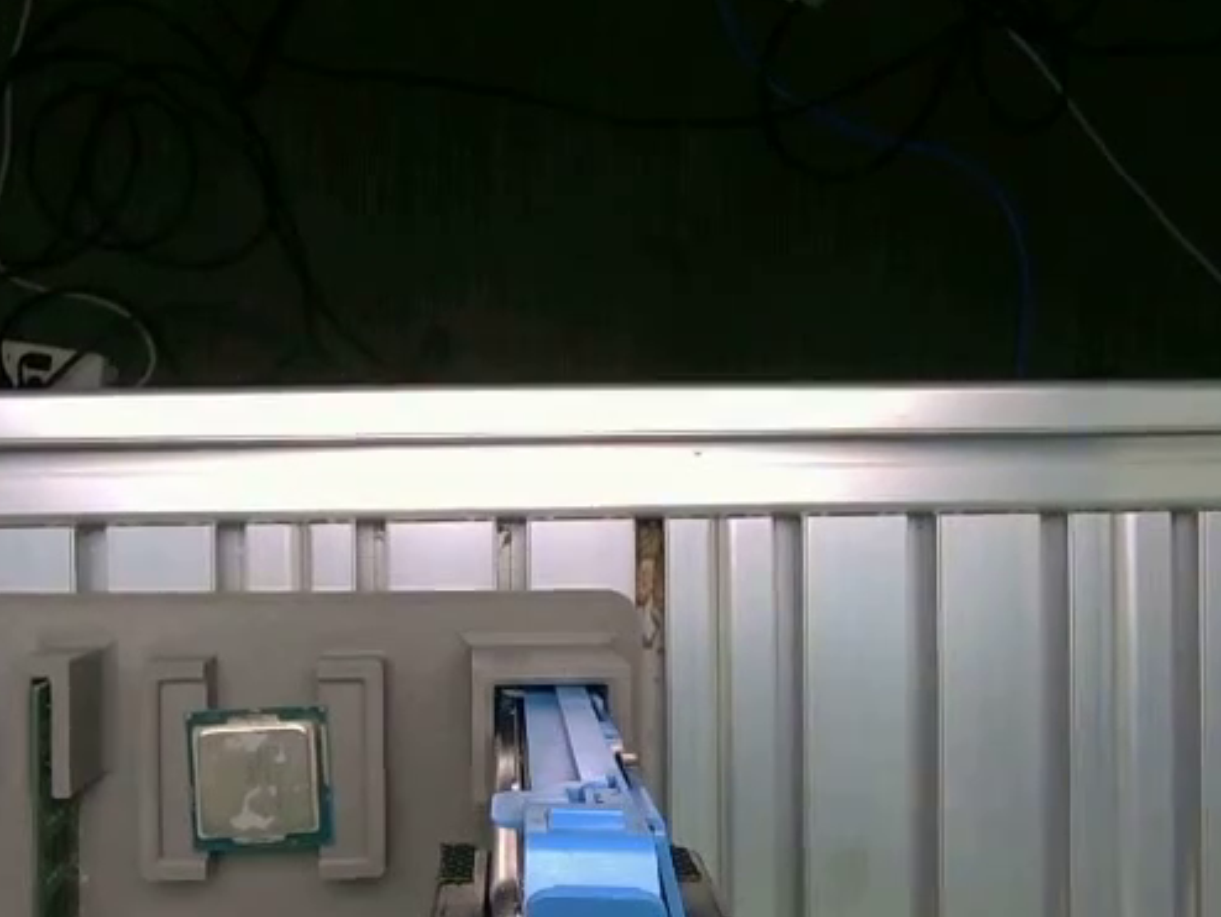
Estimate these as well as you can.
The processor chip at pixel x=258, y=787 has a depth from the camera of 256 millimetres.
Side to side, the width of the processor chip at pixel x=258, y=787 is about 34 millimetres.
